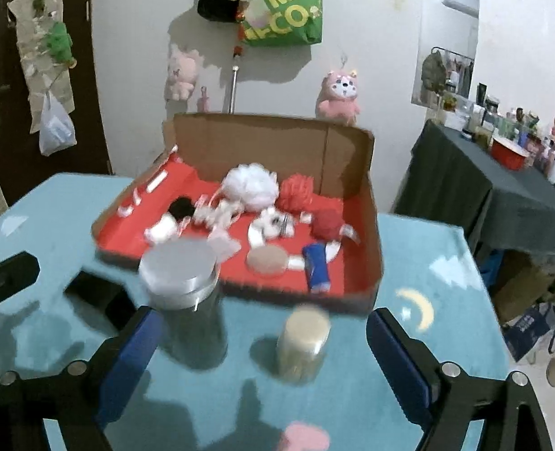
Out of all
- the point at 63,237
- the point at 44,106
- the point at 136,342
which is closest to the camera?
the point at 136,342

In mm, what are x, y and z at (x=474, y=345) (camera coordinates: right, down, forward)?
(240, 141, 249)

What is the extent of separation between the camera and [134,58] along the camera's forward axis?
1147mm

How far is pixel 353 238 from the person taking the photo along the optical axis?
0.367 meters

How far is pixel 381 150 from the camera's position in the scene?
48.39 inches

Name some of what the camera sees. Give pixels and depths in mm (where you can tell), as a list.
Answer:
- box (370,235)
- blue roll (317,269): 327 mm

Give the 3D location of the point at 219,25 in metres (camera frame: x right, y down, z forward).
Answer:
(-0.249, -0.918, 1.012)

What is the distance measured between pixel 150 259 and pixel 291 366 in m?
0.139

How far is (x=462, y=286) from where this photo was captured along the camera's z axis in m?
0.329

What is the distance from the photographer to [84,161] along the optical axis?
4.332ft

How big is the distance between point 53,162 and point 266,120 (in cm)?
132.2

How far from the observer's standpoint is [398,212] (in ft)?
4.416

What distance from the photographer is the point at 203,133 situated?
0.462m

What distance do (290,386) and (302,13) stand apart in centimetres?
107.9

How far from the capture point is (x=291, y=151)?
457mm

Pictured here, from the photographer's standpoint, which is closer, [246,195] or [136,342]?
[136,342]

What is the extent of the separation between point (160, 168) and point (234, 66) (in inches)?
34.84
